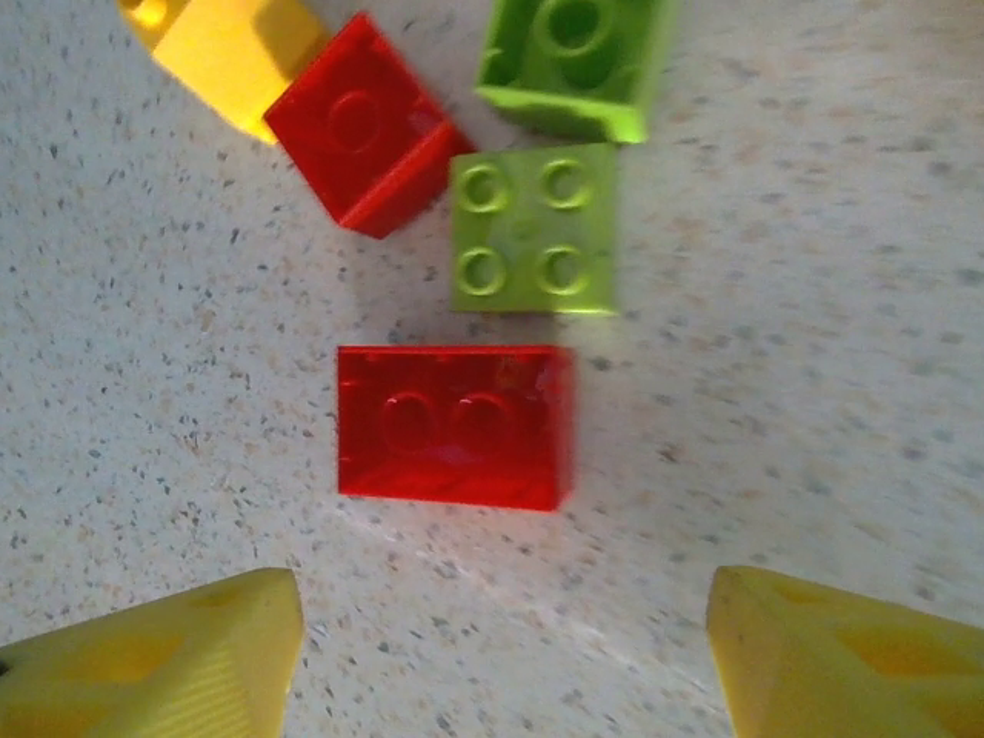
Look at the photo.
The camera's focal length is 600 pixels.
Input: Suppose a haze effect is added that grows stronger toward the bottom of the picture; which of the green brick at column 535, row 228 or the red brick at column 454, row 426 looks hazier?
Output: the red brick
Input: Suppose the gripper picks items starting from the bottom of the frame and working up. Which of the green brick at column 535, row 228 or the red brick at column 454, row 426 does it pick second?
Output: the green brick
